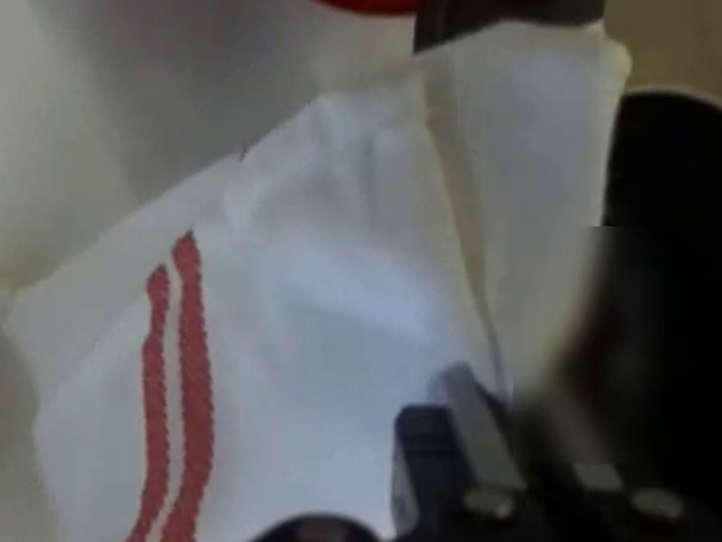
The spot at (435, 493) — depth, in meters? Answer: The camera is 0.142 m from the spot at (435, 493).
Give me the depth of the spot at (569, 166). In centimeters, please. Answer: The depth is 18.2 cm.
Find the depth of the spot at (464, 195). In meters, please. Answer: It's 0.180 m away.
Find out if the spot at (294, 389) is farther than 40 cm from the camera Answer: no
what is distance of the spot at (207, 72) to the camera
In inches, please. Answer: Close to 16.6 in.
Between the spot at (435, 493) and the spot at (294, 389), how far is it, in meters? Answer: It comes to 0.046 m.
